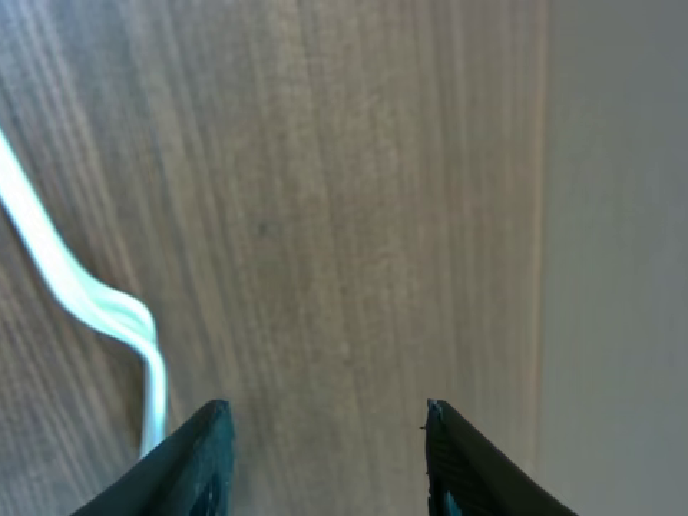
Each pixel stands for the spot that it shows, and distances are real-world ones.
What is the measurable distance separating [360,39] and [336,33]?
0.01m

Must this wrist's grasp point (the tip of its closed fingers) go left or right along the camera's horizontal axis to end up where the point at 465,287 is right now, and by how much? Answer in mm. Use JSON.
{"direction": "right", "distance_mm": 65}

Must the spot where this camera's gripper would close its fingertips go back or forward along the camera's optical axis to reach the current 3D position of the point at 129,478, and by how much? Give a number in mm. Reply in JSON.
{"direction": "back", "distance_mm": 33}

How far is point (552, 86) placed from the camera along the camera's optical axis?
10.55 inches

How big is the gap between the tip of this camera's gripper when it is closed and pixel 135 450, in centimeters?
6.4

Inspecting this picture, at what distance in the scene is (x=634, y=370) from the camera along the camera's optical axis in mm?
279

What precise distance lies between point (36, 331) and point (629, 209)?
0.28 m

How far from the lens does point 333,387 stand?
17.8 cm

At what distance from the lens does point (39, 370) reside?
10.6 cm

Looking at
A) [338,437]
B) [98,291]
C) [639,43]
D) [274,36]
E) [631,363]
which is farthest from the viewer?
[631,363]

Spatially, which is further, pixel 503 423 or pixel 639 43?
pixel 503 423

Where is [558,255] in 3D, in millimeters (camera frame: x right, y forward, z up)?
(134, 293, 1)

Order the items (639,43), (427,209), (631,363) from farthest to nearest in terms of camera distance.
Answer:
(631,363) > (639,43) > (427,209)

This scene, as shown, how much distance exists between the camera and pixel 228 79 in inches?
5.16

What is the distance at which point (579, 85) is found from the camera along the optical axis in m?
0.26

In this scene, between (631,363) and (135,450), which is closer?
(135,450)

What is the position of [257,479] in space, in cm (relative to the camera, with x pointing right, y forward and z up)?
(-3.0, 15.7, -7.5)

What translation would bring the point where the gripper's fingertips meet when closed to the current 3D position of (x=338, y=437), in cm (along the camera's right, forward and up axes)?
(0.1, 9.0, -3.8)

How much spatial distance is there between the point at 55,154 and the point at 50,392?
0.06m

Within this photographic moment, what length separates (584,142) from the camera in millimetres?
264

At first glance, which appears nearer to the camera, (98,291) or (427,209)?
(98,291)

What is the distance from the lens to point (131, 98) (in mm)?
113

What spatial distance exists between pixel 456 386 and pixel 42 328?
198 millimetres

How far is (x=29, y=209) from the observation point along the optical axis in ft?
0.32

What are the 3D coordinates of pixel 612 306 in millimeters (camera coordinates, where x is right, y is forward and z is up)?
(159, 277, -28)

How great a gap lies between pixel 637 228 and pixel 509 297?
3.02 inches

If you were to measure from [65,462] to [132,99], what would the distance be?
0.299 ft
